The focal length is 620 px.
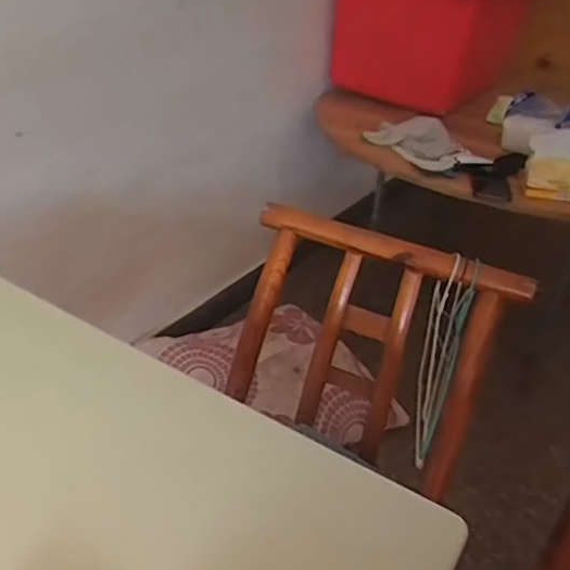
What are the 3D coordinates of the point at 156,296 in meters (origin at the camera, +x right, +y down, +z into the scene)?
(-0.317, 0.030, 1.523)

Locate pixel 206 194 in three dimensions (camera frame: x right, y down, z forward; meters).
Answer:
(-0.196, -0.226, 1.542)

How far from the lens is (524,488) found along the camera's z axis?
1.422m

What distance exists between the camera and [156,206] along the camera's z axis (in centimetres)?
144.0

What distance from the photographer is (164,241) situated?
148.6cm

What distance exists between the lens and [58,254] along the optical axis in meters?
1.285

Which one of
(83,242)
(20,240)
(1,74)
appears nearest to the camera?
(1,74)

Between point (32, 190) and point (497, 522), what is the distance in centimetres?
117.4

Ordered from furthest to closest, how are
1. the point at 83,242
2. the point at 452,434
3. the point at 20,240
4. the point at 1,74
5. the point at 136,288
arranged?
the point at 136,288
the point at 83,242
the point at 20,240
the point at 1,74
the point at 452,434

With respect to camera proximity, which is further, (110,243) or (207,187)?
(207,187)

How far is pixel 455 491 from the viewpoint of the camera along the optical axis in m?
1.400

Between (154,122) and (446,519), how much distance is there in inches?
44.05

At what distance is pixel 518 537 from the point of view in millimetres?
1302

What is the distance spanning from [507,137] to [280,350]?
73.1cm

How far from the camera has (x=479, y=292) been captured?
88.3 centimetres

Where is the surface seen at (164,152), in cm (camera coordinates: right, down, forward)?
(-27.7, -30.4, 141.5)

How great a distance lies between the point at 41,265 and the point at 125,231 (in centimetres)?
21.5

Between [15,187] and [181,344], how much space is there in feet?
1.777

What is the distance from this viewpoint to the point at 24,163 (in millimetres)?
1160

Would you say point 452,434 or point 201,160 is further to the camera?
point 201,160

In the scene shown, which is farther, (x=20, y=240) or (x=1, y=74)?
(x=20, y=240)

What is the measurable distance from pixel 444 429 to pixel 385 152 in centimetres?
72.5

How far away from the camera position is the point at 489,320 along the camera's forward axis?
2.804 ft
